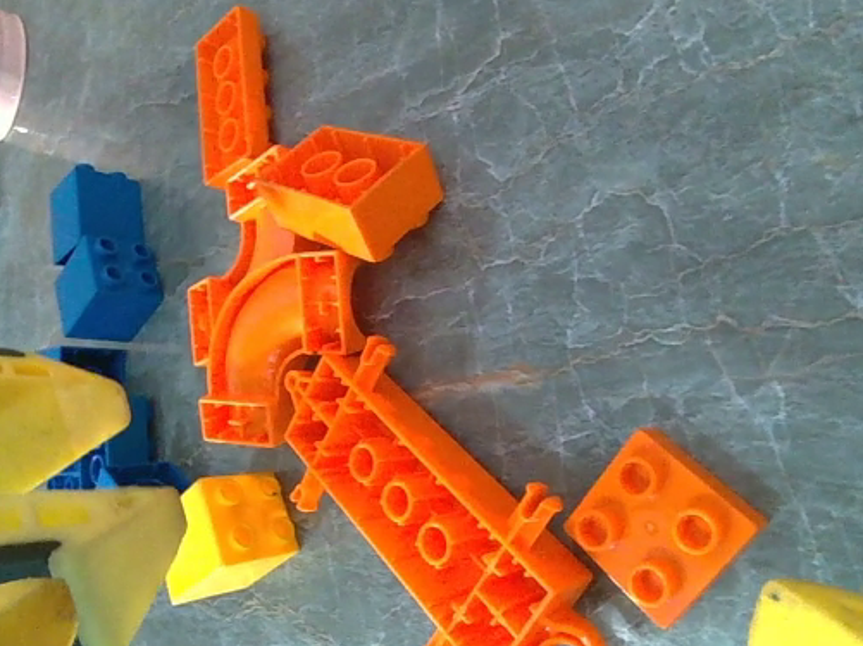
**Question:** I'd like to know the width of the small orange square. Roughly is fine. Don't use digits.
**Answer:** thirty-one millimetres

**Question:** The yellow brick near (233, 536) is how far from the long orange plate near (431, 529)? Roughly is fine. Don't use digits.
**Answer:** eighty-one millimetres

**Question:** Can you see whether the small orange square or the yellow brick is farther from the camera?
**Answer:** the yellow brick

